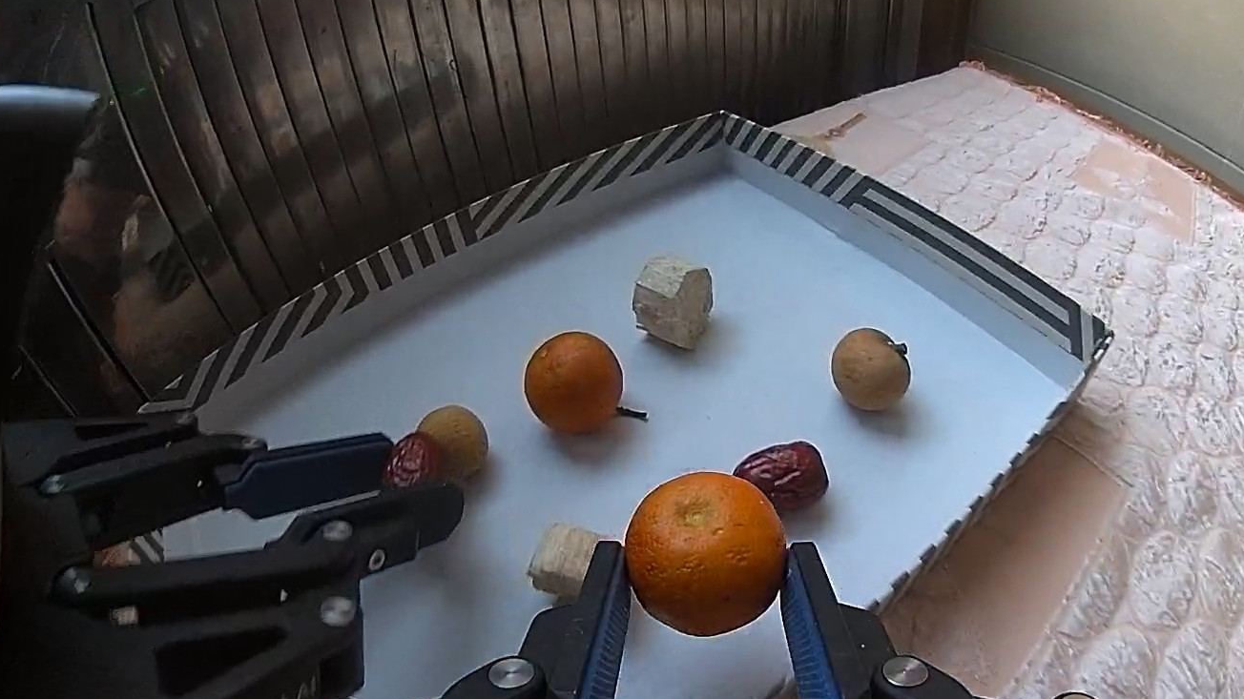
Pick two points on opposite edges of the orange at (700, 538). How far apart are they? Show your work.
True size ≈ 3.3 cm
Endpoints: (680, 476), (731, 630)
Size in pixels = sqrt((731 - 680)^2 + (630 - 476)^2) = 162 px
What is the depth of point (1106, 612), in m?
0.144
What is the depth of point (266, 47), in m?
0.203
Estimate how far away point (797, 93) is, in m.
0.536
